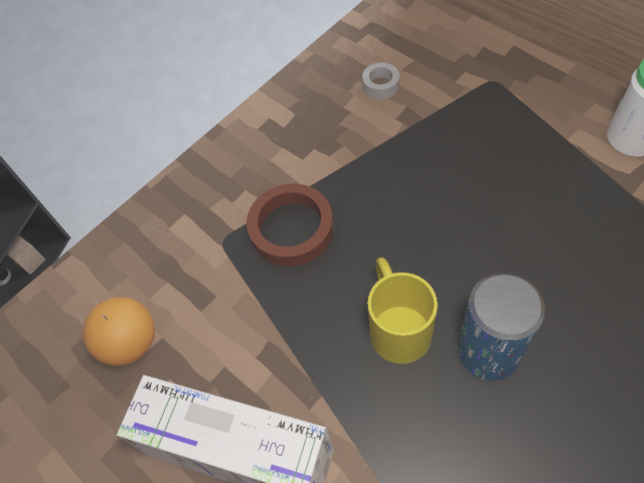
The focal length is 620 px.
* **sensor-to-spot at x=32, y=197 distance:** 154.6 cm.
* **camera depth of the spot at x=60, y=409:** 67.4 cm.
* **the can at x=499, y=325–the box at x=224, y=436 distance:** 26.0 cm.
